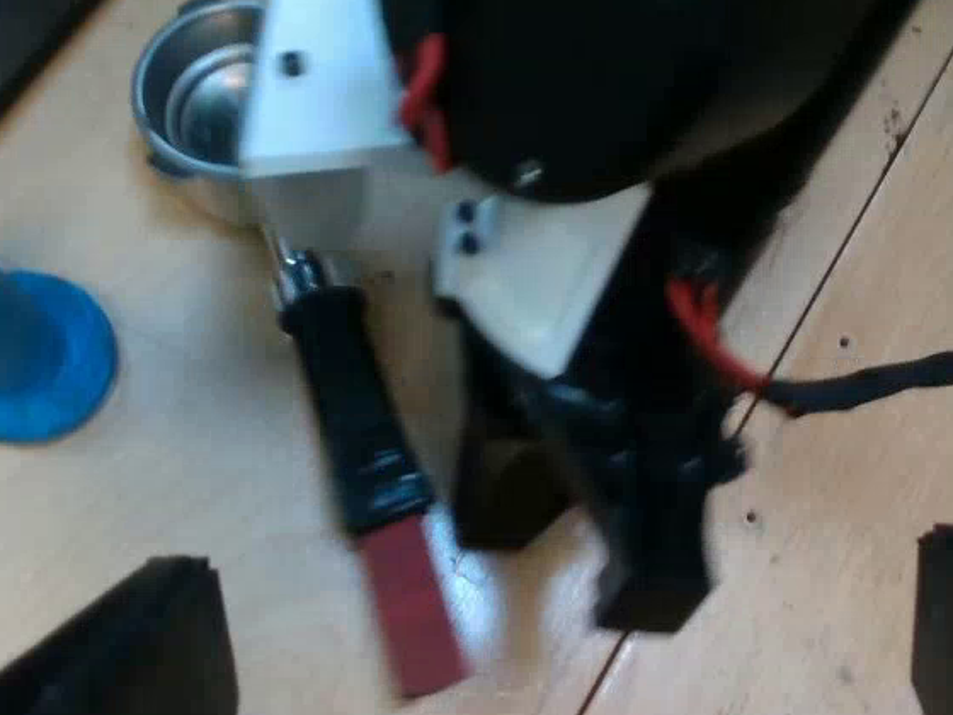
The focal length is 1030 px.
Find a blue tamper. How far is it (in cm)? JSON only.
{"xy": [45, 360], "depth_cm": 27.9}
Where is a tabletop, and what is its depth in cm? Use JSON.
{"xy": [947, 257], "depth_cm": 36.1}
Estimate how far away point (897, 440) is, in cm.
34.1
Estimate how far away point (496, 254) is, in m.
0.21
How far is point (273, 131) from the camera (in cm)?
18.0
